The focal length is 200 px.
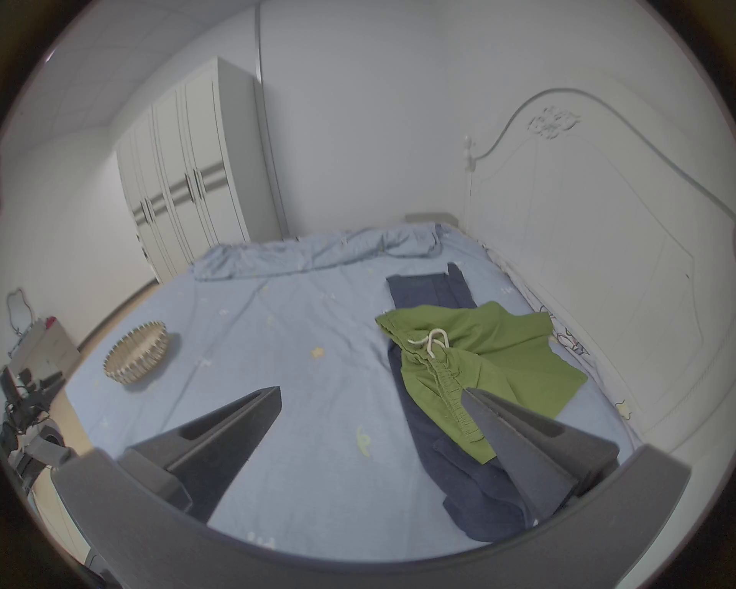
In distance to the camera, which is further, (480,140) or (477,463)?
(480,140)

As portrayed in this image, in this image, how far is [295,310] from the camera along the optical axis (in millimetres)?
604

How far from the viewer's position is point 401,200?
1627 mm

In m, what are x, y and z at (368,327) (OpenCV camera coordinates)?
(0.004, 0.086, 0.511)

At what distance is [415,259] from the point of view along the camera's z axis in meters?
0.857

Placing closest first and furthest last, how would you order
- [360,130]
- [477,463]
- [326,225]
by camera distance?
[477,463]
[360,130]
[326,225]

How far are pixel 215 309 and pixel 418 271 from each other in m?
0.799

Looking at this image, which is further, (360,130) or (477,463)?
(360,130)

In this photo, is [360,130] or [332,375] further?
[360,130]

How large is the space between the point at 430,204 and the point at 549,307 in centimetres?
143.2

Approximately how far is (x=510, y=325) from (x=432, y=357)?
0.224m

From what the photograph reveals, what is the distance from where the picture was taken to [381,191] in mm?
1601

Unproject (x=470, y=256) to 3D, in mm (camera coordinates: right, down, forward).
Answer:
(468, -170, 830)

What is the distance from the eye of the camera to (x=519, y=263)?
642 mm

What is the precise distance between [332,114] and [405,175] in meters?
0.804

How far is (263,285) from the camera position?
0.780 metres

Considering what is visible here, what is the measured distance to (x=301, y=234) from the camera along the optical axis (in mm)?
1825

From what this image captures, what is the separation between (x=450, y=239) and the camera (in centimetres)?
99.3

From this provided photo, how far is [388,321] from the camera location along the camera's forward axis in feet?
1.513

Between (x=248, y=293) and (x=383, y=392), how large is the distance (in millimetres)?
657

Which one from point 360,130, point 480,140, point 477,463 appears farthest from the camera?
point 360,130

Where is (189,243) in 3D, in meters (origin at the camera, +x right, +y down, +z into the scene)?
(-1.582, -0.447, 1.379)

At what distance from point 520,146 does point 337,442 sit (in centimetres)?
98.8
